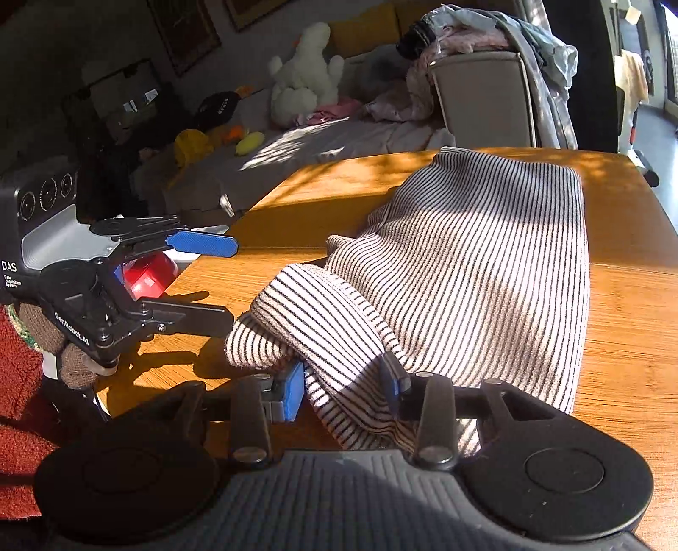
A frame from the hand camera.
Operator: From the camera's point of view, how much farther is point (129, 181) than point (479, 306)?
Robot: ~188.6 cm
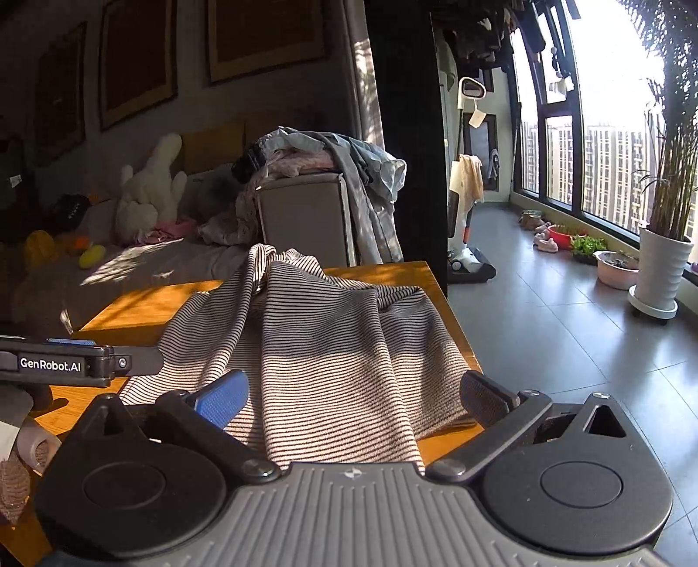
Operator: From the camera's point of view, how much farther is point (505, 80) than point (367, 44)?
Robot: ~191.7 cm
